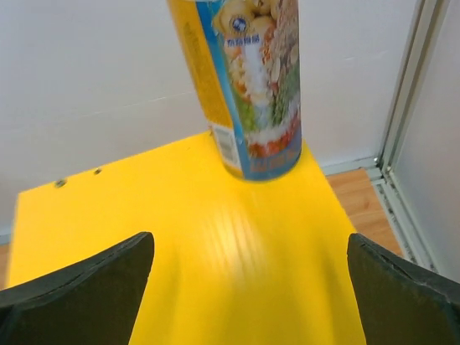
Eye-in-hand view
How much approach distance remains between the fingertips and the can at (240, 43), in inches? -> Roughly 2.8 in.
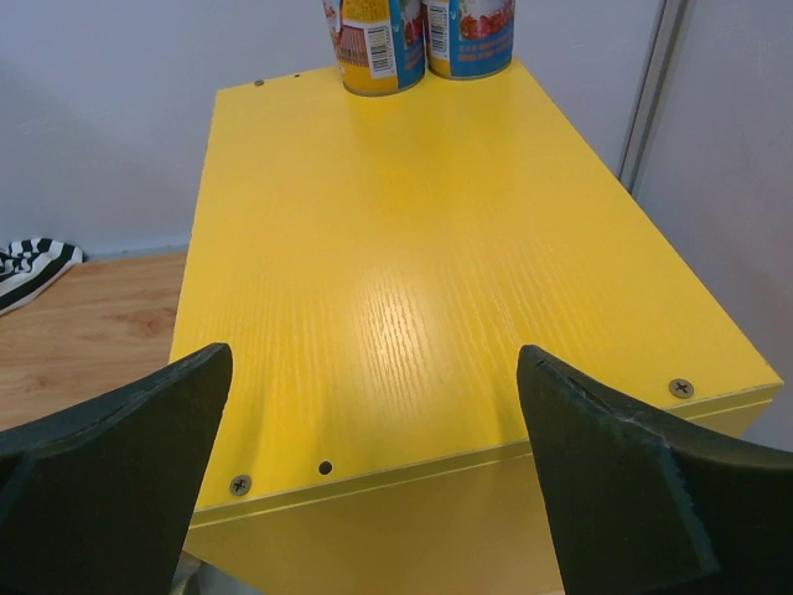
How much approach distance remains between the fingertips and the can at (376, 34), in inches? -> Roughly 10.1 in.
